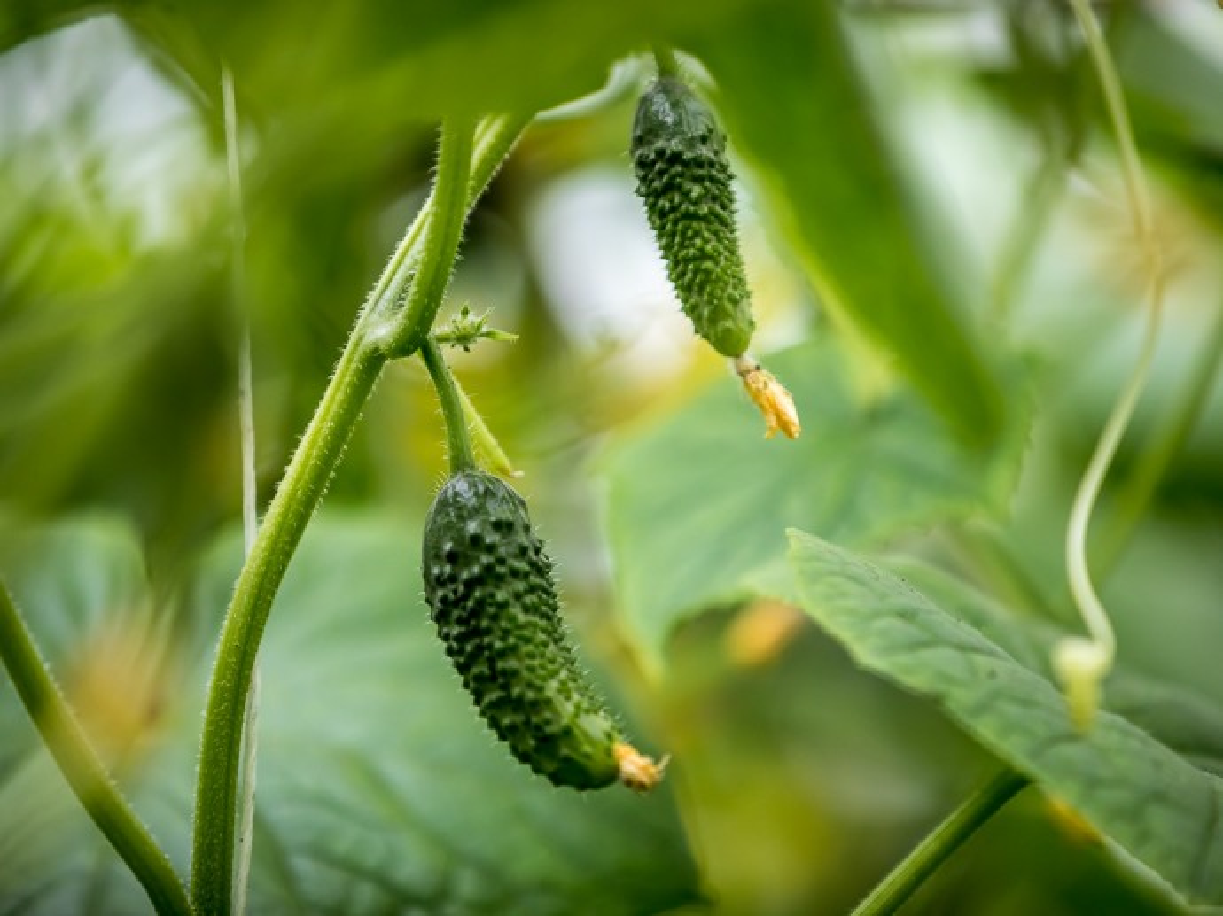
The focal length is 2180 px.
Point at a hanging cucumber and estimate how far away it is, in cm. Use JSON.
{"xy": [514, 624], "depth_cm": 39.8}
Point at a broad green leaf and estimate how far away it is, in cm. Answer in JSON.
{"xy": [1021, 716], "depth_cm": 40.4}
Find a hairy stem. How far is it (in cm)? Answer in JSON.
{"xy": [436, 241], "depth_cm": 41.5}
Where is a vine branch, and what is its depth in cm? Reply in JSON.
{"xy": [319, 470], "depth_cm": 42.1}
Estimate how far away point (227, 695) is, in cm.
42.3
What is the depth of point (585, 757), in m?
0.392
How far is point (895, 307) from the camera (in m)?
0.350
